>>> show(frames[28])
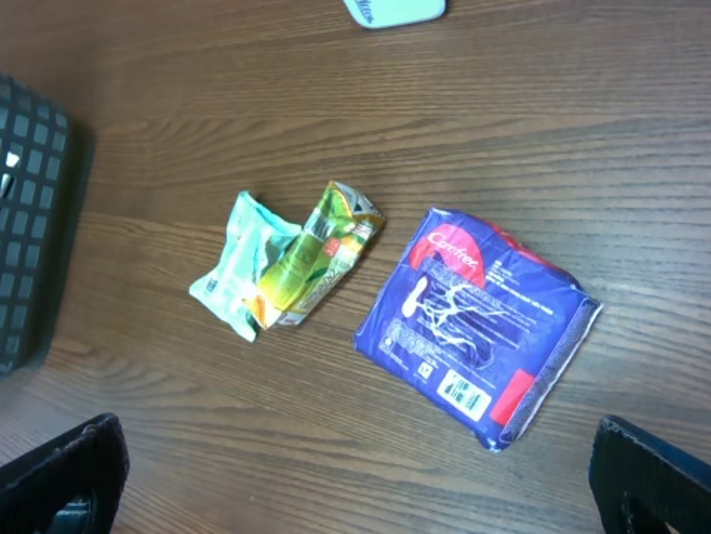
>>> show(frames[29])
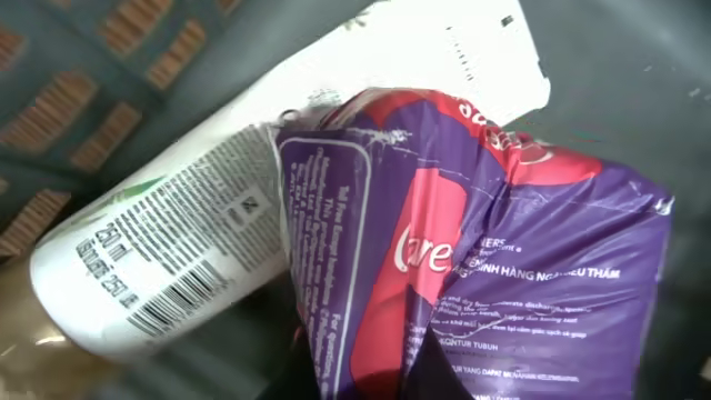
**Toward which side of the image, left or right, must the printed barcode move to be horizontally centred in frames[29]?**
right

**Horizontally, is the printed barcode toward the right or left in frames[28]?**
right

